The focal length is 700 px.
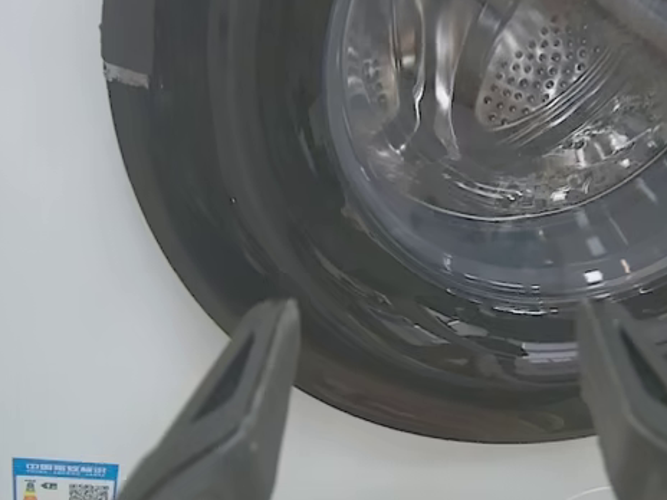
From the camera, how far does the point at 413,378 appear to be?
0.487m

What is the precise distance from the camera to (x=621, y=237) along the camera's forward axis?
492 mm

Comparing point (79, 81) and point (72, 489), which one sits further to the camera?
point (72, 489)

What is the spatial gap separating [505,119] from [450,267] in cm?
10.6

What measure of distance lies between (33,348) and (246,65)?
0.796 ft

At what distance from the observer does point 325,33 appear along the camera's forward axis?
1.272 ft

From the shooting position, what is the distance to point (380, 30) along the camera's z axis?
41.0 centimetres

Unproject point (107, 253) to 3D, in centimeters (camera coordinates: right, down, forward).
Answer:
(-13.6, 0.2, 45.4)

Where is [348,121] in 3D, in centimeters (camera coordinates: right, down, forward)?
(1.0, -7.8, 43.1)

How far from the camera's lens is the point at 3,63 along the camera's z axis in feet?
1.257

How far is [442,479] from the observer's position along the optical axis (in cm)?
60.4

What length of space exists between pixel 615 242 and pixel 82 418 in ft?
1.315

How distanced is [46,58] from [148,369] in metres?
0.218

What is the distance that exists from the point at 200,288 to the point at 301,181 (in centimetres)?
8.8

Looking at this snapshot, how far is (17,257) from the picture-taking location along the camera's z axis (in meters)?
0.448

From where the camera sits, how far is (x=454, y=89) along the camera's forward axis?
445 millimetres

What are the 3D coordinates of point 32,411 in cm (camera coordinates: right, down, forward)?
(-20.4, 11.1, 51.4)

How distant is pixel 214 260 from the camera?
1.423 ft

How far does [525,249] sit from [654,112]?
13.1 cm
